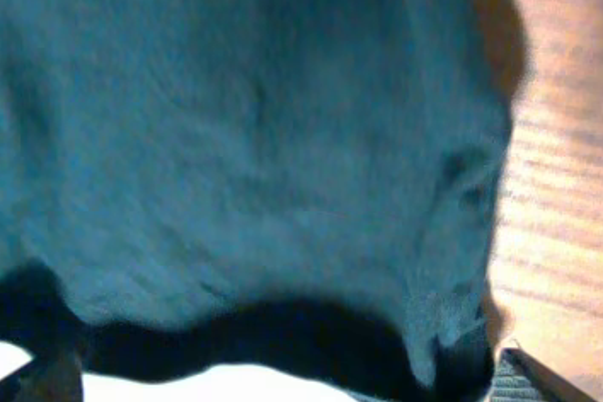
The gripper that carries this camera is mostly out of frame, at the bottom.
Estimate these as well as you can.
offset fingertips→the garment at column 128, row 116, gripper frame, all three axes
left: 2 inches, then up: 1 inch, then forward: 2 inches
